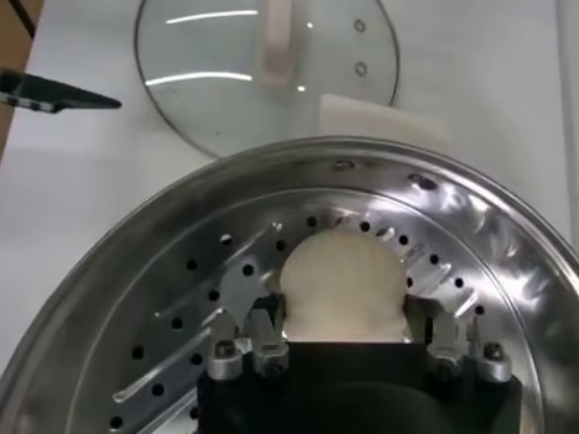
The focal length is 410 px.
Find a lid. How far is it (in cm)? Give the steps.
Position in the image: (251, 46)
Opposite edges: (139, 67), (397, 67)
Size in pixels = 397 - 139 = 258 px
Real size: about 27.2 cm
Distance = focal length * real size / size in pixels = 410 * 27.2 / 258 = 43.2 cm
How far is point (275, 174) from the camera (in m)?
0.255
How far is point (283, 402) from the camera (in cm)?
13.1
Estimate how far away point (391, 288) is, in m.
0.229
